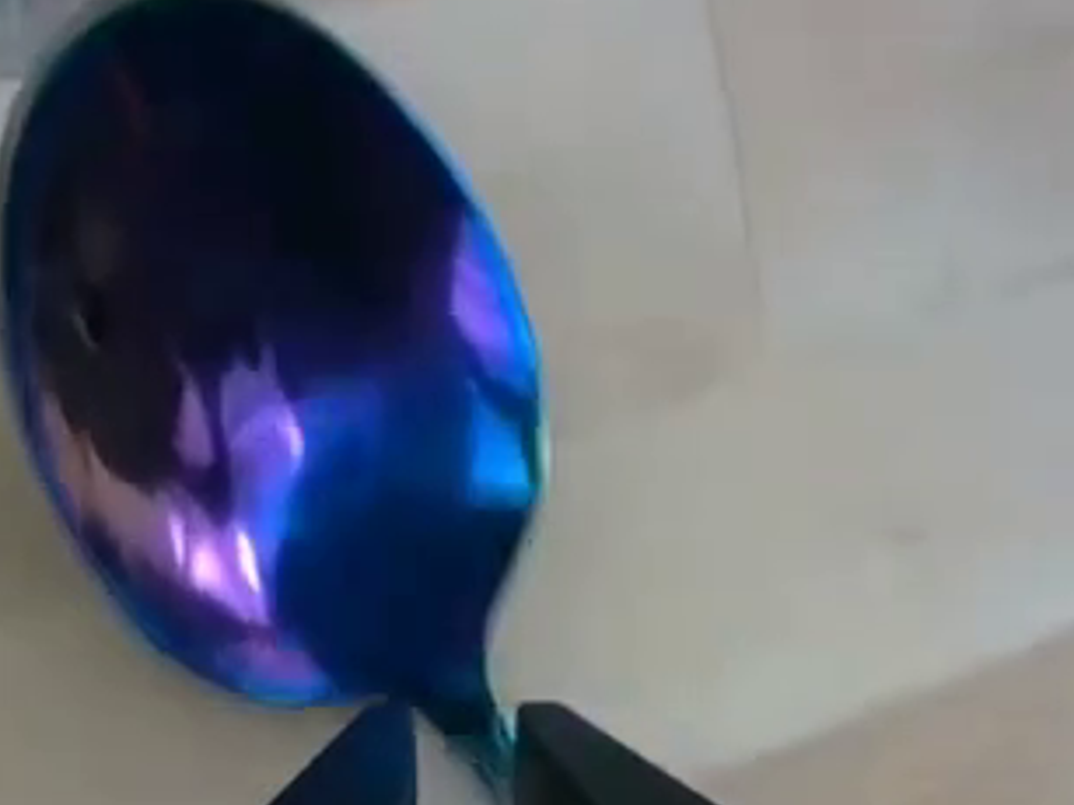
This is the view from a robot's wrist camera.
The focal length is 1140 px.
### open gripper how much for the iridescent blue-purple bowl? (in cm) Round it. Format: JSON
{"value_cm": 5}

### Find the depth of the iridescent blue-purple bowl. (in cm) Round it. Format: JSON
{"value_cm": 9}

